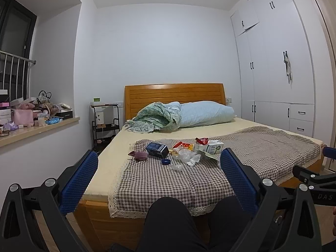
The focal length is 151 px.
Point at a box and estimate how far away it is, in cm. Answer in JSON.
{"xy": [157, 149], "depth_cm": 86.5}
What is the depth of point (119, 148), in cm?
108.0
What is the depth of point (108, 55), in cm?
246.5
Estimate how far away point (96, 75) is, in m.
2.446
